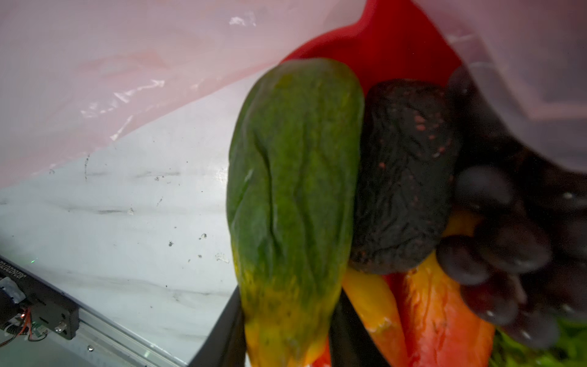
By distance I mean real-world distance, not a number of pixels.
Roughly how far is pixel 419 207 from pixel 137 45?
182 millimetres

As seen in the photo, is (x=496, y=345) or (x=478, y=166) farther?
(x=496, y=345)

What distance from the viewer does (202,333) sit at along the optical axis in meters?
0.226

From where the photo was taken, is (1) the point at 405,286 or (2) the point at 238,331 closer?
(2) the point at 238,331

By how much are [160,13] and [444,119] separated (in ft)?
0.522

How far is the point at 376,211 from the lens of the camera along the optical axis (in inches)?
3.13

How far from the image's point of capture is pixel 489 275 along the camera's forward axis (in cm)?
7.9

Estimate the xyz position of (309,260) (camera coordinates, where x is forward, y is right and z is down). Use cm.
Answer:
(6.3, 0.7, 2.4)

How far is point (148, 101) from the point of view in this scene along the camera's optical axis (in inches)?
5.75

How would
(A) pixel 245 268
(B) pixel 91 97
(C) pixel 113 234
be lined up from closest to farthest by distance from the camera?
1. (A) pixel 245 268
2. (B) pixel 91 97
3. (C) pixel 113 234

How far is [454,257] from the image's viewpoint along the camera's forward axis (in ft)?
0.265

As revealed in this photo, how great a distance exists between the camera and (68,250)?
0.229m

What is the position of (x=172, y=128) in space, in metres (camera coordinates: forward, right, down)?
(0.150, -0.083, -0.032)

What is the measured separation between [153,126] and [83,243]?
6.68 inches

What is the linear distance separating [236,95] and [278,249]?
10.2 centimetres

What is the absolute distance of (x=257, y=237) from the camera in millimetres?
62

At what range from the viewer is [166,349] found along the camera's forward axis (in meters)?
0.254

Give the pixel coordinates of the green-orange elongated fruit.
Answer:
(292,190)
